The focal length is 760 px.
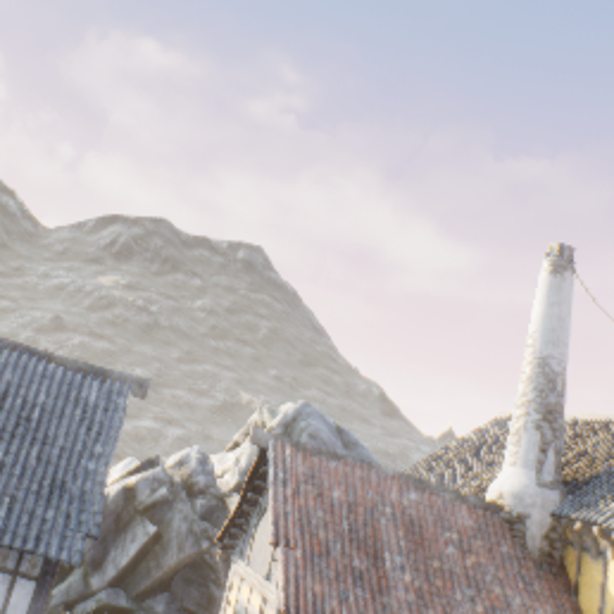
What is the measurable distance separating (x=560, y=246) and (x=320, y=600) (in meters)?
10.5

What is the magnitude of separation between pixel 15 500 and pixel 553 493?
11561 mm

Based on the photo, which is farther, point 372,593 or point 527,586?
point 527,586

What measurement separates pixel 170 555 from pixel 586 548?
10.9 m

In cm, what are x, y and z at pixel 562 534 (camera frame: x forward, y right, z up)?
(1833, 531, -471)

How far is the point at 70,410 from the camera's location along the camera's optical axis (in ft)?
46.9

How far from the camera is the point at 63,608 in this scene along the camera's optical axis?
21.7 m

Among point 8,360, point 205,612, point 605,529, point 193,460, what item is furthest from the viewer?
point 193,460

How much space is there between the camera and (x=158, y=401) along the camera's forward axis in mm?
75953

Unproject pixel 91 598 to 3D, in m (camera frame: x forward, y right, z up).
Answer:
(21.78, -6.11, -7.86)

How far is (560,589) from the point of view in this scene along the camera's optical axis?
17.7 meters

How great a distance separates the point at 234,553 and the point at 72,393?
242 inches

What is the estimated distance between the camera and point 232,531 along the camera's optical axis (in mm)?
18322

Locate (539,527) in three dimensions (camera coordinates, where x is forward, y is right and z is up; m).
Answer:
(18.14, 4.77, -4.53)

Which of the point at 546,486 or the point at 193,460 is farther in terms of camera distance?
the point at 193,460

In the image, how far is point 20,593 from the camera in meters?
12.9

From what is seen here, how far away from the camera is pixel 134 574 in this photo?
22477 millimetres

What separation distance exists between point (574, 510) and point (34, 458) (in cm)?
1118

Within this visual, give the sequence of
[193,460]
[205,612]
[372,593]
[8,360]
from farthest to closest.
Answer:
1. [193,460]
2. [205,612]
3. [372,593]
4. [8,360]

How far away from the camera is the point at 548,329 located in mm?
19405

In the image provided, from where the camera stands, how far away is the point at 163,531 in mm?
23081

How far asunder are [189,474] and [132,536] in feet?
8.90
